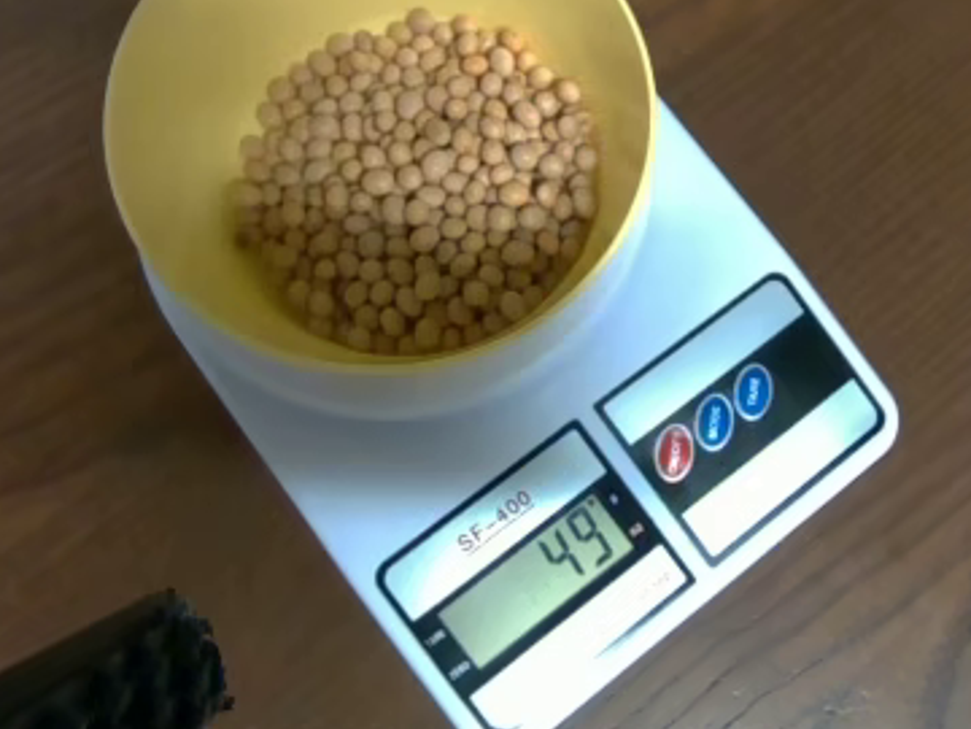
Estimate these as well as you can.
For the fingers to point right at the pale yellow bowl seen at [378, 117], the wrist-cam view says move up.
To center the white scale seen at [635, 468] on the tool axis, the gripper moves 0.7 centimeters to the right and 6.5 centimeters down.
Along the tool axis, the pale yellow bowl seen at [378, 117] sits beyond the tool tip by 16.0 centimeters.
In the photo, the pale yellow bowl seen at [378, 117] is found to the left of the gripper.
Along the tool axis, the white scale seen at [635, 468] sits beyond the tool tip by 13.2 centimeters.
